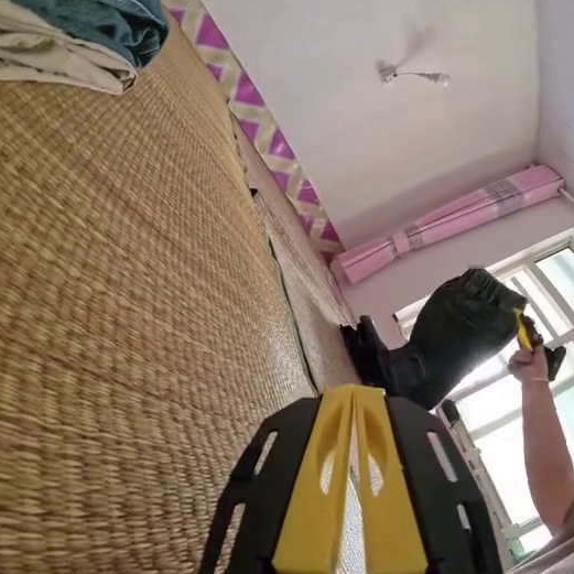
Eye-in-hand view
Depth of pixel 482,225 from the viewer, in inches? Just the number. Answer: 107.6
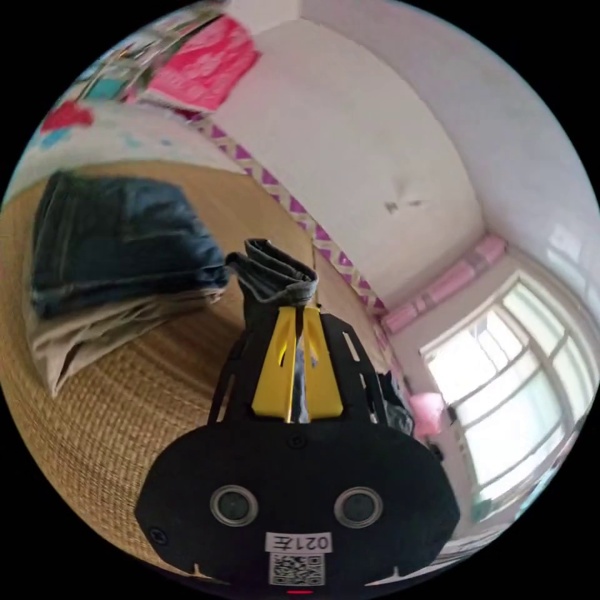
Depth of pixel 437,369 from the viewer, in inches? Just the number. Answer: 73.5
